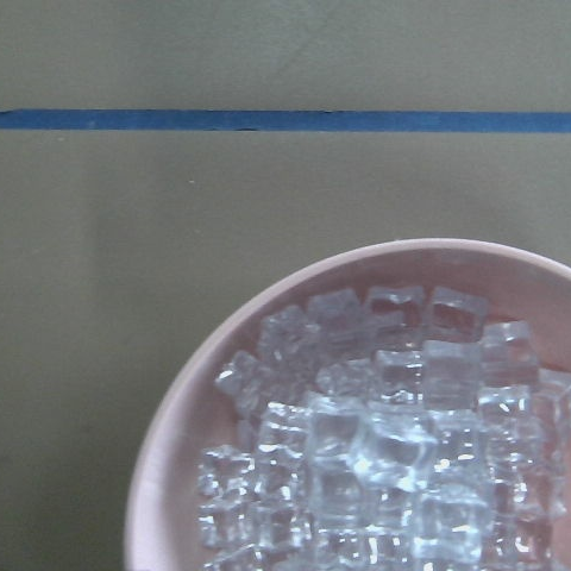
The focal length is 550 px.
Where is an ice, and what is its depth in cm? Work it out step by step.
Position in the image: (456, 314)
Edge pixels: (427, 311), (484, 319)
Apparent span = sqrt((484 - 427)^2 + (319 - 311)^2) = 58 px
Physical span ≈ 2.4 cm
Depth = focal length * physical span / apparent span = 550 * 2.4 / 58 = 22.8 cm
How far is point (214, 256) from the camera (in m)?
0.279
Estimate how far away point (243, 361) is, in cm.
22.6
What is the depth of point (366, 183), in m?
0.277
